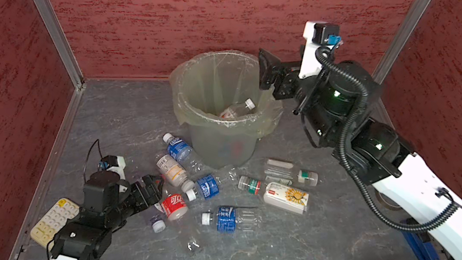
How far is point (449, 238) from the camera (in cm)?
42.4
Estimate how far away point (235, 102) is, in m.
1.047
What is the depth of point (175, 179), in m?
0.913
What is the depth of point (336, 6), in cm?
100.5
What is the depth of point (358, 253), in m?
0.839
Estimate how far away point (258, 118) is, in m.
0.768
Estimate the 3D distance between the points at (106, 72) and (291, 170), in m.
0.810
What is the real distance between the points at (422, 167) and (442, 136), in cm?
60.8
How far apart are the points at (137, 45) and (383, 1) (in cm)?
84.4
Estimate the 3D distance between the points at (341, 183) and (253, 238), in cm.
33.3
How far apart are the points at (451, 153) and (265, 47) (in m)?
0.651
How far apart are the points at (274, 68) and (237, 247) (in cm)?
54.8
